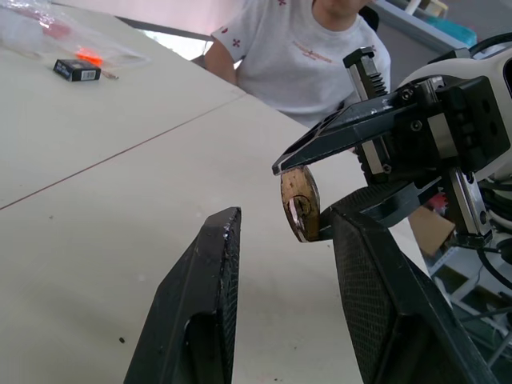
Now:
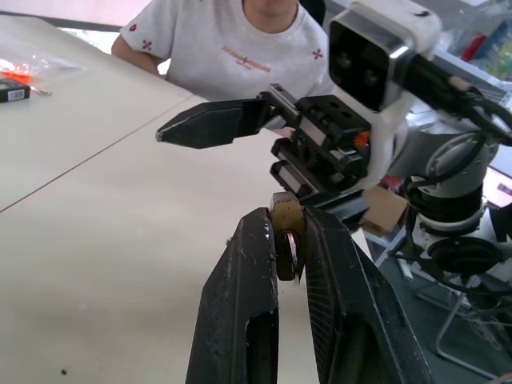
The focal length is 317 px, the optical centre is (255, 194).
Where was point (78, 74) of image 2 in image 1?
[142, 63]
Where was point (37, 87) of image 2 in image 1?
[106, 71]
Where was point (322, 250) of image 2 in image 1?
on the gripper
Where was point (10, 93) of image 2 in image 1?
[83, 72]
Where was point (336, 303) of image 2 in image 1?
on the gripper
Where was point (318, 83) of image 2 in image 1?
hidden
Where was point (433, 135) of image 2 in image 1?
out of view
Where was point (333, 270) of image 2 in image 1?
on the gripper
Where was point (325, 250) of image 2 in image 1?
on the gripper
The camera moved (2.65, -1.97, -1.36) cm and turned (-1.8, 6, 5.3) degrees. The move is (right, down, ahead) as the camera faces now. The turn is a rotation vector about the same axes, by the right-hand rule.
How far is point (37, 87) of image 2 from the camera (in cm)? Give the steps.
Same point in image 1: (106, 71)
Lens distortion: too large to triangulate
Depth ≈ 42.9 cm
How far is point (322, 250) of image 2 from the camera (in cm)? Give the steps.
Same point in image 1: it moves with the camera, so can't triangulate
Depth ≈ 7.4 cm
